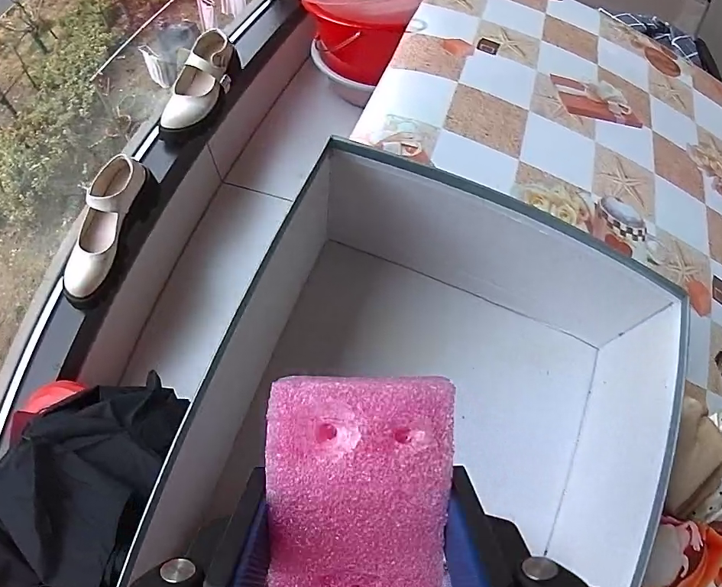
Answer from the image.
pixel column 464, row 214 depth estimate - 233 mm
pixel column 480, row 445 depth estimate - 258 mm
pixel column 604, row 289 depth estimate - 234 mm
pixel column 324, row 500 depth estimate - 97 mm
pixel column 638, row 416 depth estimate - 209 mm
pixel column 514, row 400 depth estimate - 271 mm
